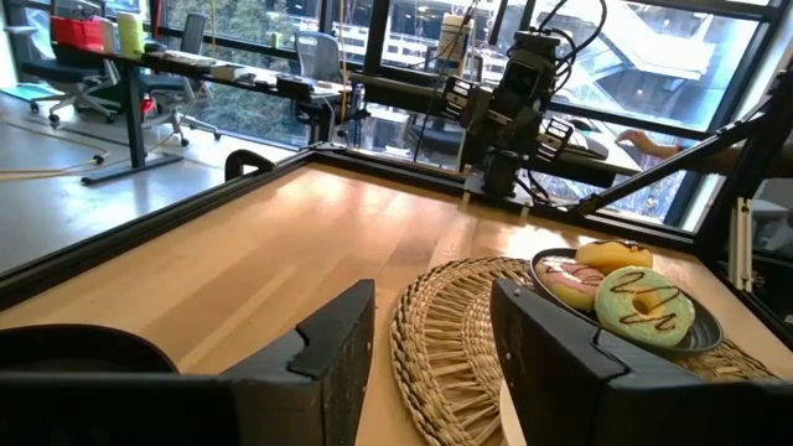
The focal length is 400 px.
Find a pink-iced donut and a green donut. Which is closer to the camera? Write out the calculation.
Pink-iced donut: at (568, 278), depth ~ 42.4 cm
Green donut: at (642, 305), depth ~ 38.2 cm
Depths: 38.2 < 42.4
Closer to the camera: green donut
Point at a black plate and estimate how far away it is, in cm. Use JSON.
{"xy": [703, 338], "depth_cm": 39.0}
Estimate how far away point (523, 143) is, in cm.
54.5
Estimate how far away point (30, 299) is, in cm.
32.1
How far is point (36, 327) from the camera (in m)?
0.171
